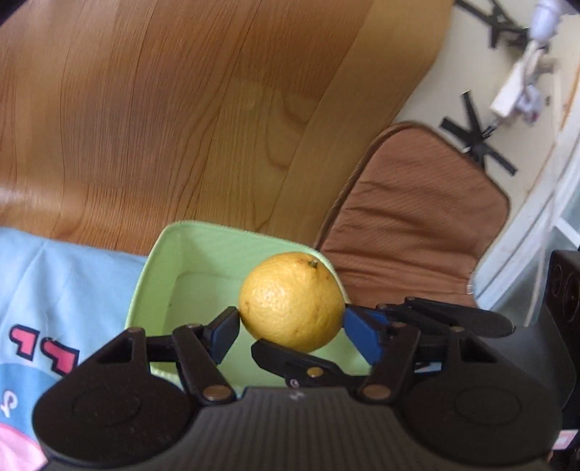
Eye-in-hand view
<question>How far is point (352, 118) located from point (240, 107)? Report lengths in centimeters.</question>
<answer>11.5 cm</answer>
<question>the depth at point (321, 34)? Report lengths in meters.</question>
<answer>0.182 m</answer>
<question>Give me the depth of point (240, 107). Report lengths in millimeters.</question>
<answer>227 mm</answer>
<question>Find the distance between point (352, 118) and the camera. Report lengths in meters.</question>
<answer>0.255 m</answer>
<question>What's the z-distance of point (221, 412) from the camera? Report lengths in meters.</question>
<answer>0.051 m</answer>
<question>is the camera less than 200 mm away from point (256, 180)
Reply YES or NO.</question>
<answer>NO</answer>
